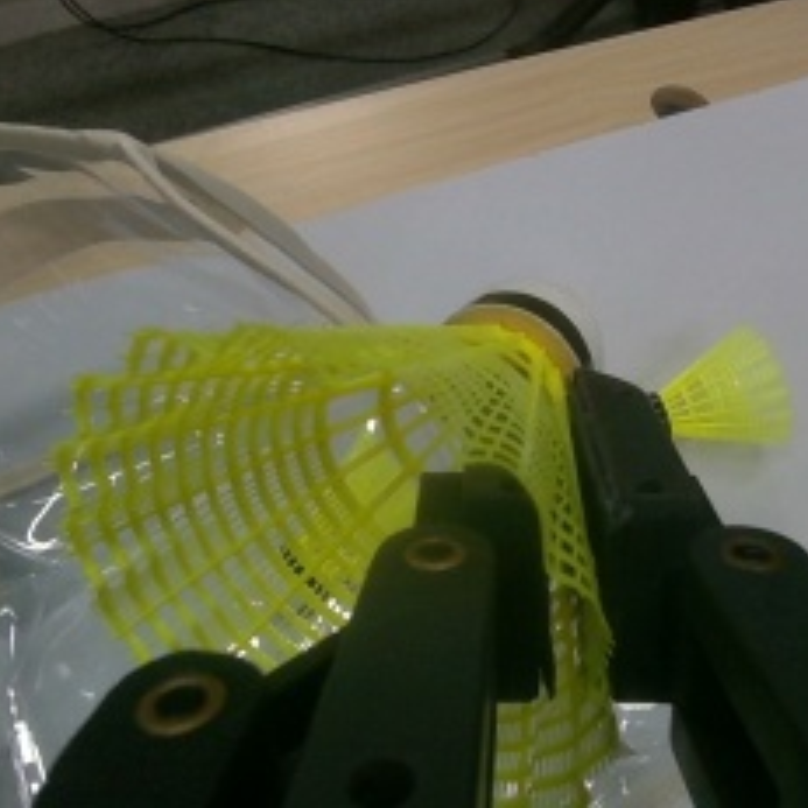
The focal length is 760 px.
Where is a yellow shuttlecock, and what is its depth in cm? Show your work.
Location: (725, 400)
Opposite edges: (706, 349), (741, 437)
Span in the image = √((741 - 706)² + (437 - 349)²) = 95 px
True span ≈ 4.8 cm
Depth = focal length · true span / span in the image = 760 · 4.8 / 95 = 38.4 cm
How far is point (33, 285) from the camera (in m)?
0.386
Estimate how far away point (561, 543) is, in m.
0.088
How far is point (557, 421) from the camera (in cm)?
11.5
